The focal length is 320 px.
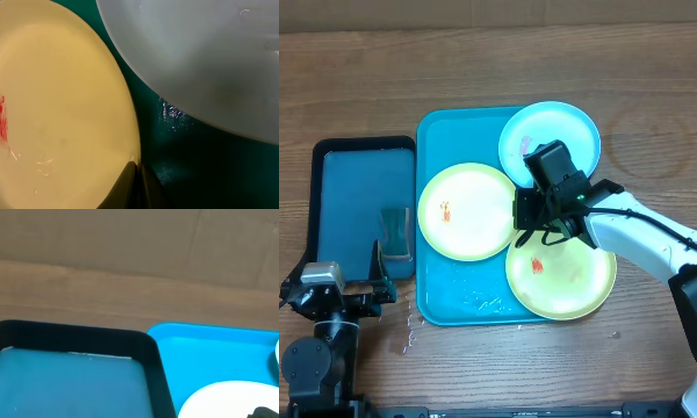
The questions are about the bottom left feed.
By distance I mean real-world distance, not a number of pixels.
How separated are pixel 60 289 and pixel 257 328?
0.32 m

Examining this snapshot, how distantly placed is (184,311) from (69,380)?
0.838 feet

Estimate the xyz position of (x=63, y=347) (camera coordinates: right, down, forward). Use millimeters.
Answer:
(-91, 40, 367)

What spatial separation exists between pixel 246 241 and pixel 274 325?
17.7cm

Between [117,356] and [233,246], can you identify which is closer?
[117,356]

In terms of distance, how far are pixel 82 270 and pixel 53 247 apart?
7.2 centimetres

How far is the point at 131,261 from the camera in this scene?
0.62 metres

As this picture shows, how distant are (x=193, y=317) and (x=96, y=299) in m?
0.15

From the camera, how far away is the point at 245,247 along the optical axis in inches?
24.80

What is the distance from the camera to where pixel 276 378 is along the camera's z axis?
1.349ft

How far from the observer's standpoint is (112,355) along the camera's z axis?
380 millimetres

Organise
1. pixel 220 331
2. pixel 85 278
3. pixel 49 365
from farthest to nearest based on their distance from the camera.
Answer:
pixel 85 278 → pixel 220 331 → pixel 49 365

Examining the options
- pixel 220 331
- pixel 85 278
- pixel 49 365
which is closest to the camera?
pixel 49 365

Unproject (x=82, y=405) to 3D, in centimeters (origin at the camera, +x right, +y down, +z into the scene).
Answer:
(-5.6, 9.1, 30.8)

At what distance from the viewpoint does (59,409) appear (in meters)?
0.30

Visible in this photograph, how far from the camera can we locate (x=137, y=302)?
529 mm

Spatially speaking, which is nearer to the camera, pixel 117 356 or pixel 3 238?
pixel 117 356

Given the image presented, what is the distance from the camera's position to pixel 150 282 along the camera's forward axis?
60.4cm

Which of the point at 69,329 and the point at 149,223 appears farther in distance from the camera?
the point at 149,223

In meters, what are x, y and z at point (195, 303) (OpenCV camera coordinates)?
(0.092, -0.018, 0.561)

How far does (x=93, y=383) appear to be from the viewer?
337 millimetres

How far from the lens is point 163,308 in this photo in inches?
20.76

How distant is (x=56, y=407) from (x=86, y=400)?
31 mm
